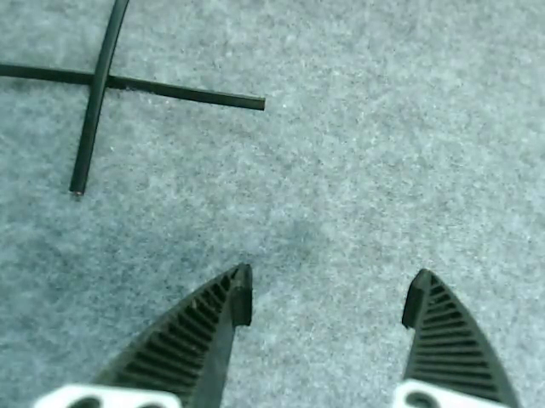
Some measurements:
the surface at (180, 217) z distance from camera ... 152mm
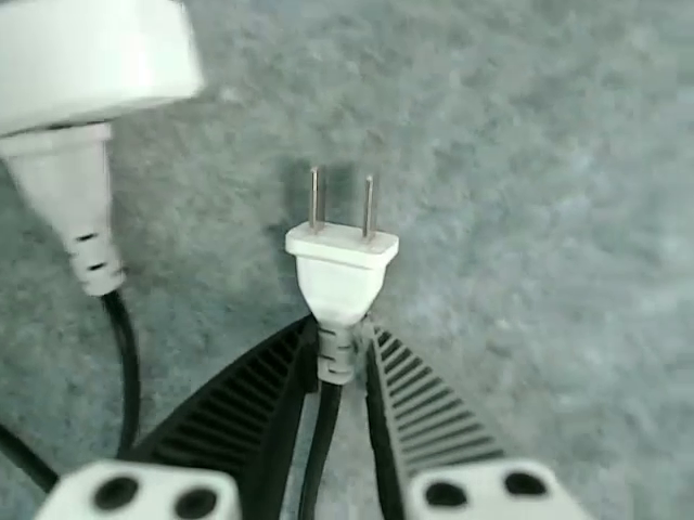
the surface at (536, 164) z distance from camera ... 102mm
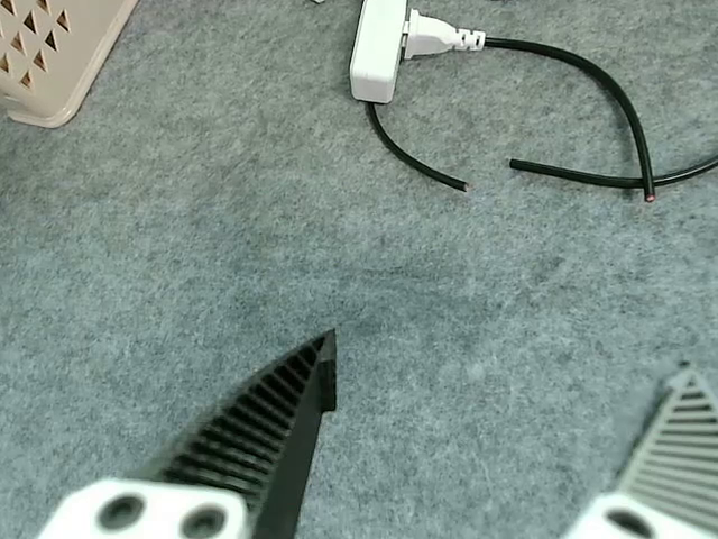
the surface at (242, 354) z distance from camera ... 236mm
